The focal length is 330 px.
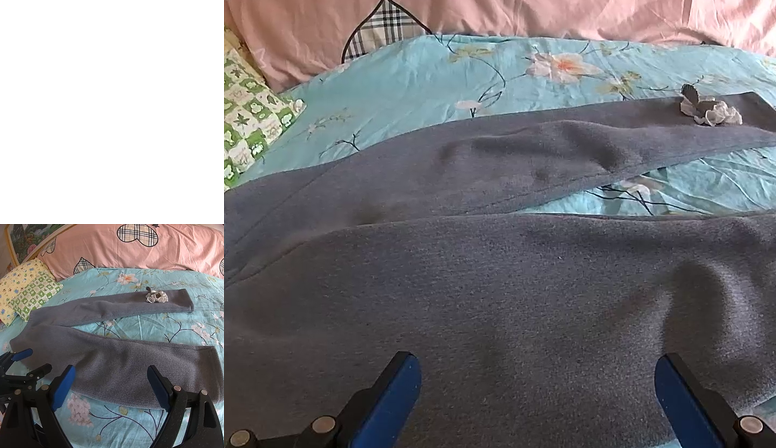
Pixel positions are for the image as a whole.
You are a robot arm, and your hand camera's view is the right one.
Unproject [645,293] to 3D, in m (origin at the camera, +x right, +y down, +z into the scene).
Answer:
(0.080, 0.037, 0.168)

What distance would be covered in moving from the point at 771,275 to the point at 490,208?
0.641ft

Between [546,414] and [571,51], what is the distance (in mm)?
523

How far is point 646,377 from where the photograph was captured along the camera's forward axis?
134 millimetres

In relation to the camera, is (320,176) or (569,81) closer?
(320,176)

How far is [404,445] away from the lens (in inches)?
4.99

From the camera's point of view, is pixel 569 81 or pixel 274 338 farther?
pixel 569 81

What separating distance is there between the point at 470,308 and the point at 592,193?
0.134 m

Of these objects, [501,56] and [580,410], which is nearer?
[580,410]

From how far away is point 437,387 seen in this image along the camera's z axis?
149 mm

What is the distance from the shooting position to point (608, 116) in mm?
317

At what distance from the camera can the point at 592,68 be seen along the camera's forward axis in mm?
445

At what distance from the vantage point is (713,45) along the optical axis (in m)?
0.500

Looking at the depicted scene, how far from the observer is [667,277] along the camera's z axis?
171 millimetres

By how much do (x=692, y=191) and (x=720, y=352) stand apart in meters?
0.146

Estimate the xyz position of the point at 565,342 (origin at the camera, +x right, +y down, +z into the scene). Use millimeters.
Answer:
(33, 59, 156)

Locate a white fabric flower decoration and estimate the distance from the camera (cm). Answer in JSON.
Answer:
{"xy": [709, 111], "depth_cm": 27.9}

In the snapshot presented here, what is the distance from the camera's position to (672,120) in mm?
302
